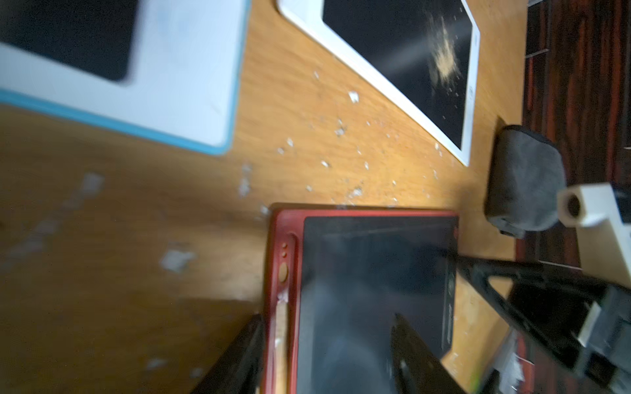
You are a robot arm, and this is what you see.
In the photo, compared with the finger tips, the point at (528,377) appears lower.
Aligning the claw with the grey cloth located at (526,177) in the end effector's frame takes 11.7in right and 1.2in down.
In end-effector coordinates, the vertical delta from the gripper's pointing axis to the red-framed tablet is 0.9in up.
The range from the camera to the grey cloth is 12.7in.
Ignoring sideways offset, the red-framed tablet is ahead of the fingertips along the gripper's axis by 0.8in.
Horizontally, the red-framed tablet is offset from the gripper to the left.
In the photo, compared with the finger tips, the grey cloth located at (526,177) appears higher.
